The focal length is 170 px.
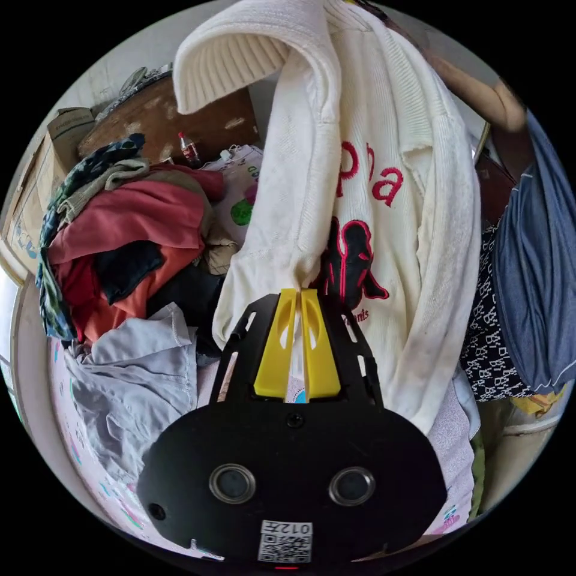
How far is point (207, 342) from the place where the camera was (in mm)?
420

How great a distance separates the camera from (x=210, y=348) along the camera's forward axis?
1.374 feet
